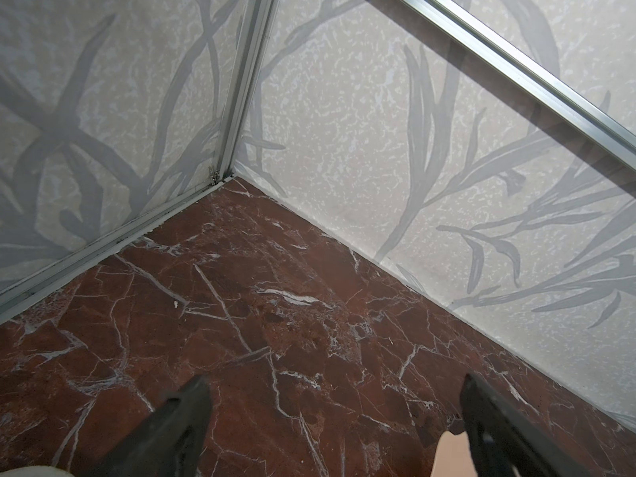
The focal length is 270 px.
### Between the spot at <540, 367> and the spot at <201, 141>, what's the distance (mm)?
882

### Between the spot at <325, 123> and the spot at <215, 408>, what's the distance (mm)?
444

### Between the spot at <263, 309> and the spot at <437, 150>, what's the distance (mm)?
386

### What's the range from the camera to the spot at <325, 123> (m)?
0.504

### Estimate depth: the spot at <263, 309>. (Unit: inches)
15.0

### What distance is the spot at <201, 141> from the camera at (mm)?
508

